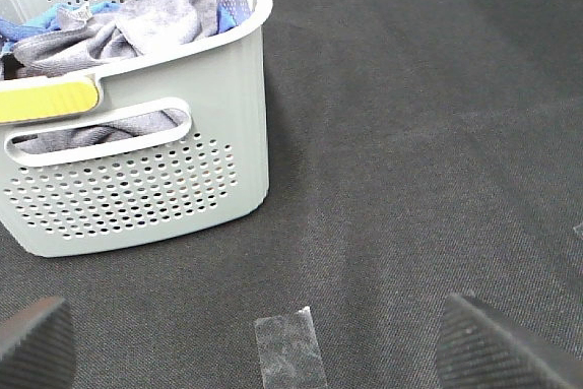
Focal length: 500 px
Operator: Compute the lateral displacement of the towel at 121,40 from the center of the fingertips.
Robot: left: 12.2 centimeters
Operator: Give the lateral move that would center the gripper on the grey basket at 137,187.
Robot: left: 8.7 centimeters
Operator: How much does the wrist need to advance for the fingertips to be even with the towel at 121,40?
Robot: 40.0 centimeters
Operator: gripper cam: up or down to line up with the towel at 121,40?
Robot: up
Operator: Along the tool's pointing axis, how far past the tip is the grey basket at 137,187?
Robot: 26.3 centimeters
